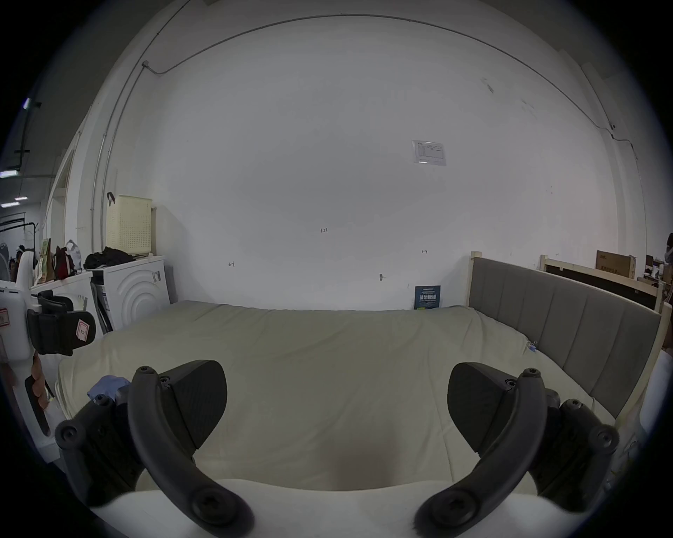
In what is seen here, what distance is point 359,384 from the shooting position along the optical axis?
0.517m

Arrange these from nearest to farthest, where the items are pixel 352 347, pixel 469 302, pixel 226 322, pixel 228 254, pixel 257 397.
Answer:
pixel 257 397
pixel 352 347
pixel 226 322
pixel 469 302
pixel 228 254

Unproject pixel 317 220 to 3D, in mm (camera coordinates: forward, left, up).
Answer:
(1151, 114, 291)

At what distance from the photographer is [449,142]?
3.305ft

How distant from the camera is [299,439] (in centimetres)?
33.0

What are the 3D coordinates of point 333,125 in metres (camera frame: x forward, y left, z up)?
(1.044, 0.020, 0.904)

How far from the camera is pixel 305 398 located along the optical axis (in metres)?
0.462

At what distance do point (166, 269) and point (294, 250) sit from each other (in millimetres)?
1191

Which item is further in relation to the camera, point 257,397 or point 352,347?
point 352,347

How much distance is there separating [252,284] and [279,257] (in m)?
0.269

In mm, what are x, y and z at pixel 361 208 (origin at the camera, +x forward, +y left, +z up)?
(1127, -146, 354)

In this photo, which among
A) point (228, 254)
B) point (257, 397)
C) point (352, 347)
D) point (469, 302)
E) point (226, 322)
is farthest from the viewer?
point (228, 254)

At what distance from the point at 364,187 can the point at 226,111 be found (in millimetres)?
1236

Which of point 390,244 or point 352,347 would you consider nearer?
point 352,347

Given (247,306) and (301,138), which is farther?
(247,306)

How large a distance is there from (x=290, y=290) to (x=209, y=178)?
1.008 meters

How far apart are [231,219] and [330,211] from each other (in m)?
0.669

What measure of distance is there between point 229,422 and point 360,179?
124.6 cm

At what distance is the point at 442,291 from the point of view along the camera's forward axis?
1.169m

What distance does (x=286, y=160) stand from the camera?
3.610ft

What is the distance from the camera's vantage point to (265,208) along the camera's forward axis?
1.159m

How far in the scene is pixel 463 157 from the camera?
1016 mm

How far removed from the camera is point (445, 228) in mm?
1108
